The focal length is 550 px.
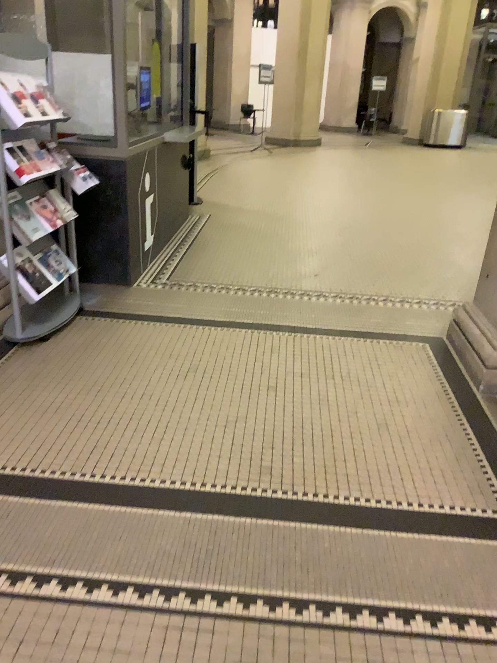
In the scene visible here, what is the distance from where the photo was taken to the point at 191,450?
2357 millimetres

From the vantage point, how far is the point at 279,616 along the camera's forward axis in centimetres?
162

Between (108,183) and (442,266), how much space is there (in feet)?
9.51

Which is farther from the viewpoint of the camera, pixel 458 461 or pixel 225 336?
pixel 225 336

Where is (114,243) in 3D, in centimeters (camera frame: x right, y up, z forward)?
(-99, 60, 407)

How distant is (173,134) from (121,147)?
117 centimetres

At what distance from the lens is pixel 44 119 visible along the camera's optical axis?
291 centimetres

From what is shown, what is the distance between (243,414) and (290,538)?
31.2 inches

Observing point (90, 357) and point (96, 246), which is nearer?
point (90, 357)

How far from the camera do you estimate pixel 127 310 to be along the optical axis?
370 cm

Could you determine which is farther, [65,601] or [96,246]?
[96,246]

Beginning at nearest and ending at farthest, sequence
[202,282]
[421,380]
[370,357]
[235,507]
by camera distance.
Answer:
[235,507], [421,380], [370,357], [202,282]

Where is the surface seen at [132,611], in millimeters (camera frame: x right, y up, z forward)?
(-341, -847, 1622)

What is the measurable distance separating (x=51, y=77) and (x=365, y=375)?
8.50 ft

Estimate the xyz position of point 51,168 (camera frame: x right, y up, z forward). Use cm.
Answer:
(-110, 87, 308)

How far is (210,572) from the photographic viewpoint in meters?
1.77

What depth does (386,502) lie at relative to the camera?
2100 millimetres

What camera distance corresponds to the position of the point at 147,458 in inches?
90.1

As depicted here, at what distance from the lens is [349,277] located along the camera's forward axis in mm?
4562

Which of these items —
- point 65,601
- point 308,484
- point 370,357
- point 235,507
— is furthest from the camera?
point 370,357

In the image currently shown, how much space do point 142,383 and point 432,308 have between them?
2.28 meters

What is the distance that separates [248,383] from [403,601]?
1398mm

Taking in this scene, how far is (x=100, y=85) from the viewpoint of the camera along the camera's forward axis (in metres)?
3.66
